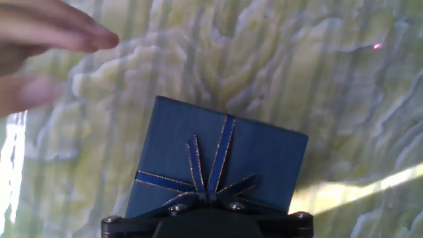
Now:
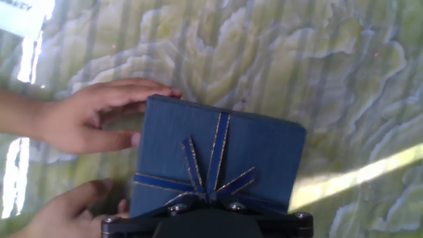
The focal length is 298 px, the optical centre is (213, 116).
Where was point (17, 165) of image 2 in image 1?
[12, 162]
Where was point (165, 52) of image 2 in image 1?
[176, 42]
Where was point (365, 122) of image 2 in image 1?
[393, 124]
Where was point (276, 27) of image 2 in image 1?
[300, 16]
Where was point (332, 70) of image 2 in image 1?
[360, 65]
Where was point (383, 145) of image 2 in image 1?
[412, 149]
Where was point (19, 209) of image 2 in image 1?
[14, 209]
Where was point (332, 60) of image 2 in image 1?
[360, 55]
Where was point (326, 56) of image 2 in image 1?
[354, 50]
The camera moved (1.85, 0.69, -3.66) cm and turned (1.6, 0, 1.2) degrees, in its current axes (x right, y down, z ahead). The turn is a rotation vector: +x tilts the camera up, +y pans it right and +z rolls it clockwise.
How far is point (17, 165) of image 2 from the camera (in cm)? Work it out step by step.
In image 1: (12, 162)
Lens distortion: small
With the camera's turn undone = (12, 162) rotated by (-1.6, 0, -1.2) degrees = (12, 175)
Parallax in y = 175 - 165 = 10 px
Pixels from centre = 175 - 116 = 59 px
Depth = (focal length × move down - pixels from centre × move ahead) / parallax = (298 × 0.69 - 59 × (-3.66)) / 10 = (205.62 - (-215.94)) / 10 = 421.56 / 10 = 42.2 cm
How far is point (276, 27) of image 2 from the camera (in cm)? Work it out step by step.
In image 1: (300, 16)
Lens distortion: small
With the camera's turn undone = (300, 16) rotated by (-1.6, 0, -1.2) degrees = (297, 23)
Parallax in x = 297 - 276 = 21 px
Pixels from centre = 297 - 213 = 84 px
Depth = (focal length × move right - pixels from centre × move ahead) / parallax = (298 × 1.85 - 84 × (-3.66)) / 21 = (551.3 - (-307.44)) / 21 = 858.74 / 21 = 40.9 cm
